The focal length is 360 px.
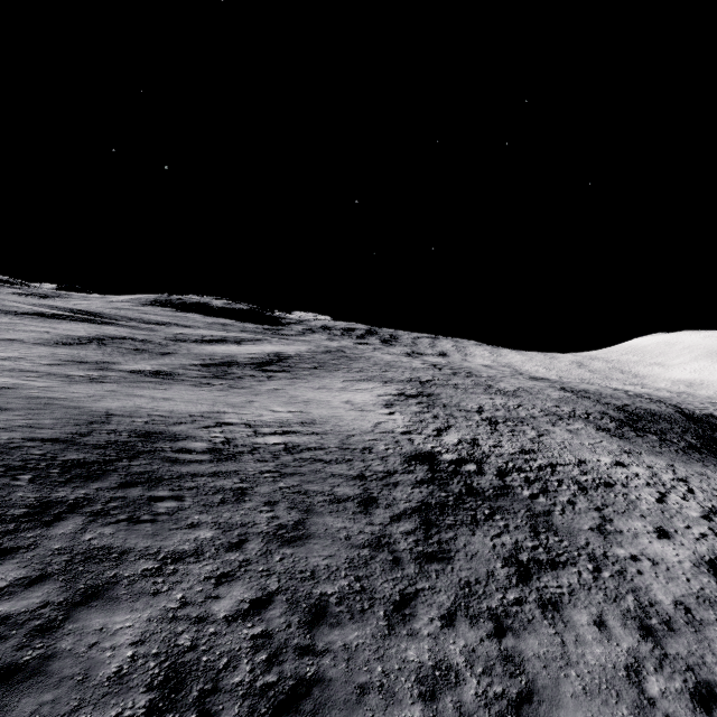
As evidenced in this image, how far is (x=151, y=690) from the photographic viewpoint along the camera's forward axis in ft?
16.9

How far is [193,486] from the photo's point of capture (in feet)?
36.7

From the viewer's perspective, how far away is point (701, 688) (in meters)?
7.39

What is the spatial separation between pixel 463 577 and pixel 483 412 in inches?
1014

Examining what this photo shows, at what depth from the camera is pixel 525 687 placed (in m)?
6.72

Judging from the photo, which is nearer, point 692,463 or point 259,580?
point 259,580

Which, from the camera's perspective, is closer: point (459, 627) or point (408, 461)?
point (459, 627)

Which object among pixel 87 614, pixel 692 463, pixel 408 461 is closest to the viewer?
pixel 87 614

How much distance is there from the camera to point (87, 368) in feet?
79.8

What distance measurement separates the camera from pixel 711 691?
735 cm

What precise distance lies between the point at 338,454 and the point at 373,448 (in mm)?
2471

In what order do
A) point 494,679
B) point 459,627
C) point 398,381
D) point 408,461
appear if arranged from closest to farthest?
point 494,679 < point 459,627 < point 408,461 < point 398,381

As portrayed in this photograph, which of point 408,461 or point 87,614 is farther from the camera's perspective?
point 408,461

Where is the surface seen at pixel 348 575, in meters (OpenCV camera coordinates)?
(-0.23, 5.24, 8.67)

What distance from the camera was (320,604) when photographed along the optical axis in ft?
24.7

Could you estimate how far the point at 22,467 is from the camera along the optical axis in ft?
32.8

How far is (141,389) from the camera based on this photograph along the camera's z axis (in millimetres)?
21531

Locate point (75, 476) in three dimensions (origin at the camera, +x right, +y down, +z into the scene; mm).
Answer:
(-8032, 3356, 10180)

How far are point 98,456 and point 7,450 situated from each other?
2259 mm

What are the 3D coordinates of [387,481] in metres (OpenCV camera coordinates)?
(1.19, 5.12, 14.96)

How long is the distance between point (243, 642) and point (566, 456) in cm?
2263

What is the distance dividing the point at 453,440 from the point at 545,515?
8502 millimetres

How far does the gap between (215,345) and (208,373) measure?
24537mm
